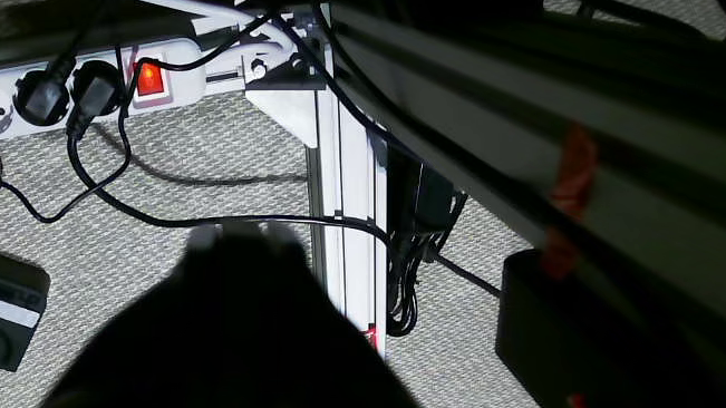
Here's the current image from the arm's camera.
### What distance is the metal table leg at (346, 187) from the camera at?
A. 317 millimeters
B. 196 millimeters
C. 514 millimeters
C

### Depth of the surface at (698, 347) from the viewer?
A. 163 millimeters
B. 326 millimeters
A

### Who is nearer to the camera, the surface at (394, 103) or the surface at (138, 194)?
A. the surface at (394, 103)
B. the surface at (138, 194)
A

